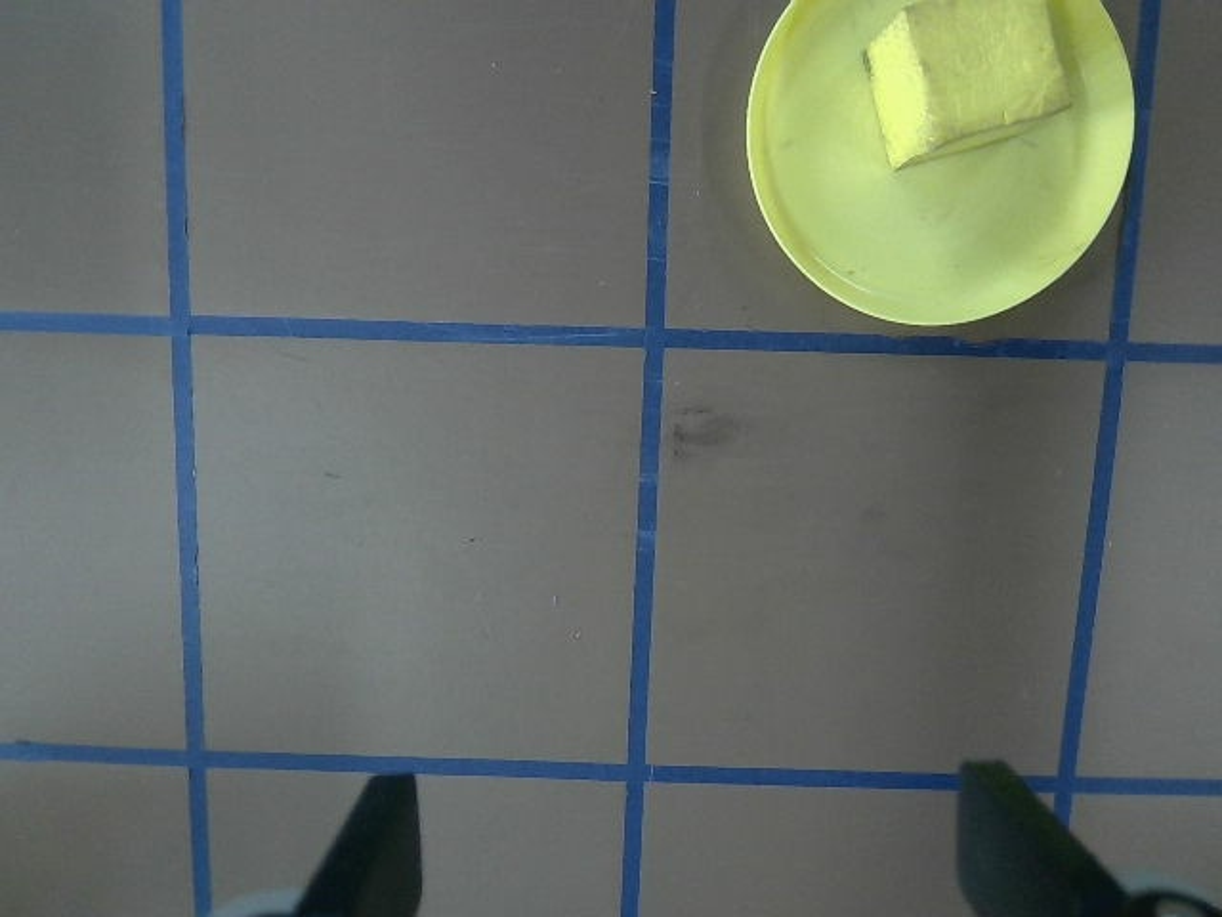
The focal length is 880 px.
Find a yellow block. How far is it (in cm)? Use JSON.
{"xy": [965, 71], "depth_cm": 37.2}
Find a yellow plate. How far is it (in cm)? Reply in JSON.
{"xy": [948, 239], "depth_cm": 44.0}
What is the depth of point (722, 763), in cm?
48.8
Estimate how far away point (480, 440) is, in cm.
46.0
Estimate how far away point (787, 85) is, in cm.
42.7
